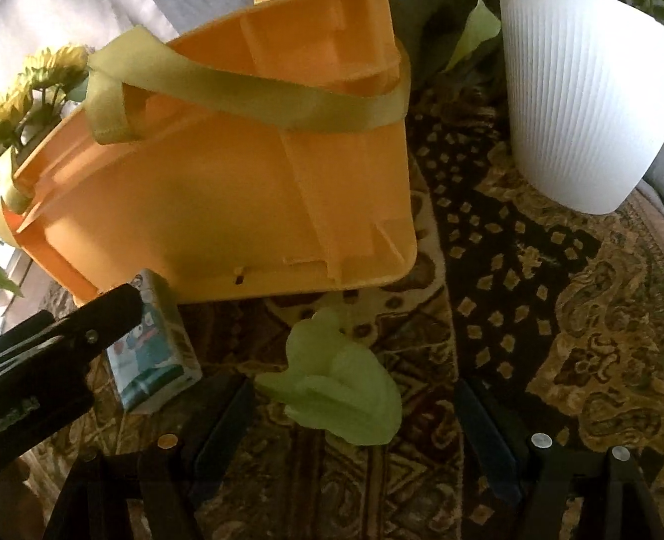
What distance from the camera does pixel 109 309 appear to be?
0.09m

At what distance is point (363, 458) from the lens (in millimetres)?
115

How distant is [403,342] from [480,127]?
22.1 cm

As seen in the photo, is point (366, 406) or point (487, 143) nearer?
point (366, 406)

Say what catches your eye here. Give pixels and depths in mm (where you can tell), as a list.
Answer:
- mat (574,340): 119 mm
- crumpled pale green cloth (335,385): 93 mm
- tissue pack (155,350): 139 mm
- white ribbed plant pot (589,100)
- basket (230,170): 116 mm

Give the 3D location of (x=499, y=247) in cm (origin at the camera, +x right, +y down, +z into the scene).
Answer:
(9.9, -1.5, 16.4)

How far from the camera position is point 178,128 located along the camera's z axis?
89 mm

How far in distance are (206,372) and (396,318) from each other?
0.11 meters

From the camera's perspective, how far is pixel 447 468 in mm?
104

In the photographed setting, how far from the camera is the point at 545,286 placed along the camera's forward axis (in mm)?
141

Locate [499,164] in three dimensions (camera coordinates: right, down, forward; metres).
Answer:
(0.130, -0.087, 0.208)

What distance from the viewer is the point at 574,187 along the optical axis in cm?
15.5

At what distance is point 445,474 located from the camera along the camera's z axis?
0.10 meters

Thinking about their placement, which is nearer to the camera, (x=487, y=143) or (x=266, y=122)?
(x=266, y=122)

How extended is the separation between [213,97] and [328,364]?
0.09 metres

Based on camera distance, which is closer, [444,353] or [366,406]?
[366,406]

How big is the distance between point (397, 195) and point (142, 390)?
16.7 centimetres

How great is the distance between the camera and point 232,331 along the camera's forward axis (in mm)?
171
